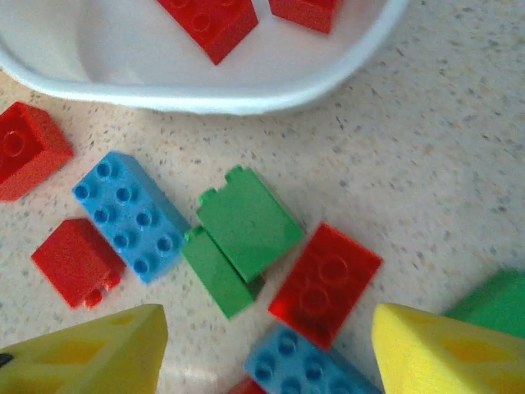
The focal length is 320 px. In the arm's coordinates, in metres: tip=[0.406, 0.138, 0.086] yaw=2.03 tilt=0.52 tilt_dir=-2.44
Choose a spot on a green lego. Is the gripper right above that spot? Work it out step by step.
Green lego: at (246, 226)
Spot straight below the gripper: (283, 281)
Gap right in the picture: about -0.015 m
Gap up in the picture: about 0.026 m
Picture right, in the arm's axes = (cos(yaw), sin(yaw)) = (cos(2.03), sin(2.03)) = (-0.443, 0.896)
Picture up, in the arm's axes = (-sin(yaw), cos(yaw)) = (-0.896, -0.443)
Move = gap right * picture right + gap up * picture up = -0.015 * (-0.443, 0.896) + 0.026 * (-0.896, -0.443) = (-0.017, -0.025) m
New position = tip + move = (0.406, 0.138) + (-0.017, -0.025) = (0.389, 0.113) m
Distance to move = sqrt((-0.017)^2 + (-0.025)^2) = 0.030 m
Lined up (within 0.02 m)? 0.030 >= 0.02, so no
